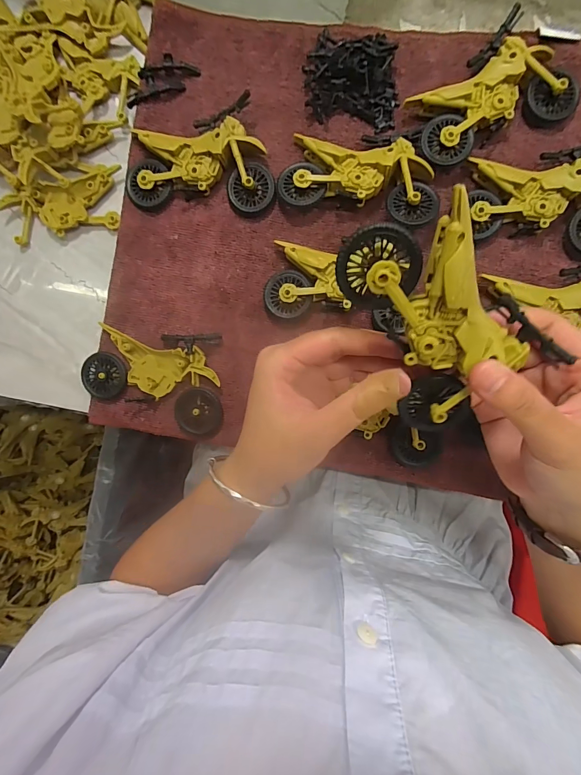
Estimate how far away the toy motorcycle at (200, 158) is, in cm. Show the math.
Opposite edges: (127, 179), (274, 180)
Physical size ≈ 11.4 cm
Size in the image = √((274 - 127)² + (180 - 179)²) = 147 px
Focal length ≈ 360 px
Depth = focal length · physical size / size in the image = 360 · 11.4 / 147 = 27.9 cm
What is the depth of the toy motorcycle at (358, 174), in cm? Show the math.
Opposite edges: (279, 176), (439, 205)
Physical size ≈ 12.1 cm
Size in the image = √((439 - 279)² + (205 - 176)²) = 163 px
Depth = focal length · physical size / size in the image = 360 · 12.1 / 163 = 26.7 cm
